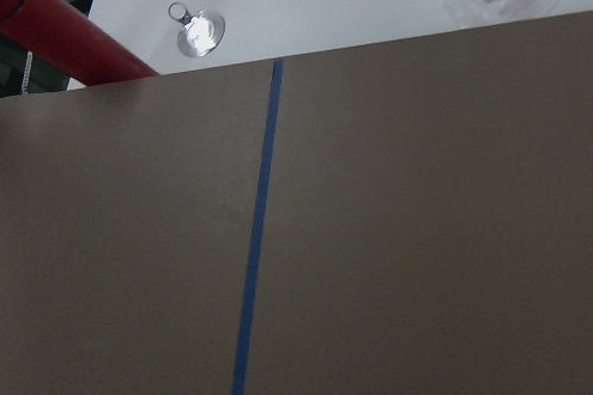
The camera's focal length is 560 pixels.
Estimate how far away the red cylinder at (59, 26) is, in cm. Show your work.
Actual span ≈ 5.9 cm
Edge pixels: (39, 56), (74, 7)
Span in the image = √((74 - 39)² + (56 - 7)²) = 60 px
Depth = focal length × actual span / span in the image = 560 × 5.9 / 60 = 55.1 cm
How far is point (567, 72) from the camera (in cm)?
40.0
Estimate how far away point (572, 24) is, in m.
0.41
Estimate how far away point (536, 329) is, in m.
0.34
